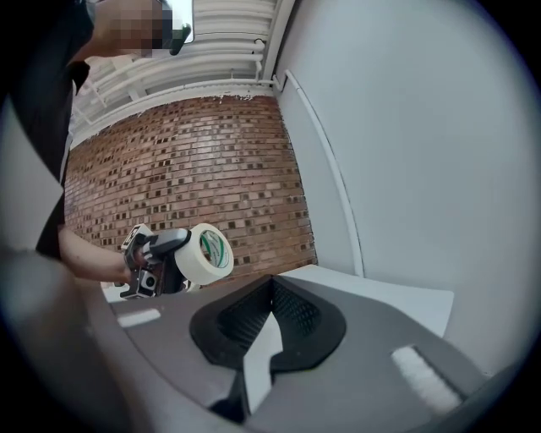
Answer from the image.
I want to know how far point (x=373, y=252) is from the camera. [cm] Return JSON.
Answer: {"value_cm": 45.5}
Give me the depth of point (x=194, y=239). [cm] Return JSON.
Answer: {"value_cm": 18.3}
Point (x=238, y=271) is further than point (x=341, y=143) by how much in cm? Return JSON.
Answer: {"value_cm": 23.3}
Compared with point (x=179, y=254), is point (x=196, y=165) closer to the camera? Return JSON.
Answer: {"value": false}
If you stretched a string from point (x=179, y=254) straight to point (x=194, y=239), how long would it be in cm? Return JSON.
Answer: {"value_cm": 3.3}
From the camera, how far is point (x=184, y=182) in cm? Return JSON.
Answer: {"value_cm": 79.0}
